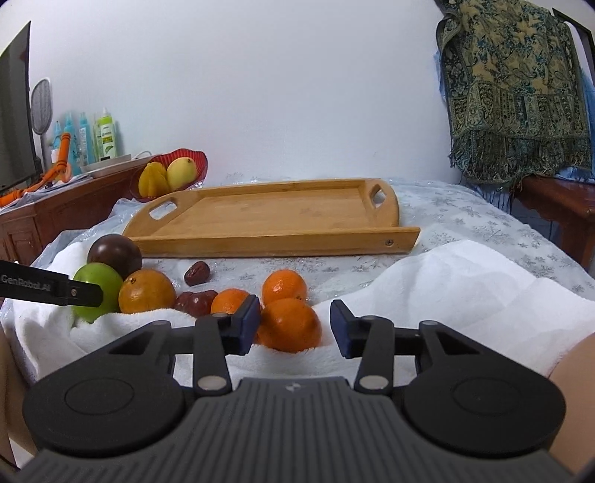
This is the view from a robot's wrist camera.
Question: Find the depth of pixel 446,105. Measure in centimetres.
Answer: 68.1 cm.

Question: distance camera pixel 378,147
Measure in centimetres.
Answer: 76.9 cm.

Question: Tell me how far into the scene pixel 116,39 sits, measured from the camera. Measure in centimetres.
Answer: 69.6 cm.

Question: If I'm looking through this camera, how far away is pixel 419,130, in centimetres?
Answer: 72.8 cm.

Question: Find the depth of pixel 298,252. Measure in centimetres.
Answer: 28.4 cm.

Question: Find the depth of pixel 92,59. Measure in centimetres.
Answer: 73.1 cm.

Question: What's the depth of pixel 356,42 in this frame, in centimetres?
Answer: 65.2 cm.

